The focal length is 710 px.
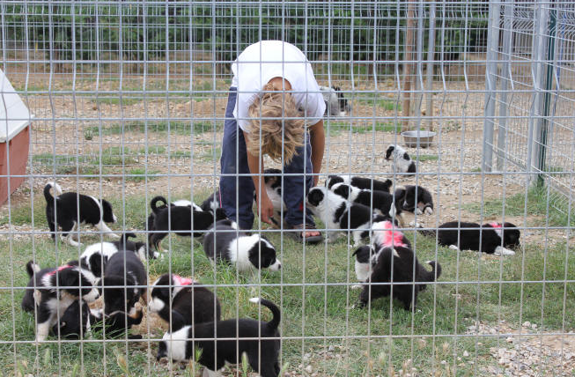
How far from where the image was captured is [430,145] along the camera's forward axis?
10.9 m

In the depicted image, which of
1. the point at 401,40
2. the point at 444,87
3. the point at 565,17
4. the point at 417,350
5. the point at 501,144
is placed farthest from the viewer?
the point at 401,40

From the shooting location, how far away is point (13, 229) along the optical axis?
22.1ft

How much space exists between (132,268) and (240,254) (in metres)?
0.87

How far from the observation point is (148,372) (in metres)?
3.76

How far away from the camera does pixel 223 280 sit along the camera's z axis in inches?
194

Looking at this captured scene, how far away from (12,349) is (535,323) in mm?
3245

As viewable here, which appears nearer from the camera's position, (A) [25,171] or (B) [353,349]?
(B) [353,349]

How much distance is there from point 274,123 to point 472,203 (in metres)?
4.42

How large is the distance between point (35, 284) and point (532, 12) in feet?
21.2

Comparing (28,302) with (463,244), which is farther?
(463,244)

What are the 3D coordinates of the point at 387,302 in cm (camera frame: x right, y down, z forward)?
(69, 79, 492)

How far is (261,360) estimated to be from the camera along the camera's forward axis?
368 centimetres

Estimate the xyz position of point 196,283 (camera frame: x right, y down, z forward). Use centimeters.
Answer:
(-57, 60, 449)

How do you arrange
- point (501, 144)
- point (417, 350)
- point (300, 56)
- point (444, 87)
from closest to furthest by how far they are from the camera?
point (444, 87), point (417, 350), point (300, 56), point (501, 144)

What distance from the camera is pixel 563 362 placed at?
13.3ft

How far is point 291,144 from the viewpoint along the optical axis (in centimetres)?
419

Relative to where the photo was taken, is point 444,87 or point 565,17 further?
point 565,17

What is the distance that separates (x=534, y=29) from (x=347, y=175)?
2732 millimetres

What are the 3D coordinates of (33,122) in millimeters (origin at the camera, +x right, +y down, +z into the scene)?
(-3669, -946, 10243)

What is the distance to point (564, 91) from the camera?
3.27m

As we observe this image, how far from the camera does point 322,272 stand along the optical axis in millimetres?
5450

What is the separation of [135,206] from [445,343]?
4711mm
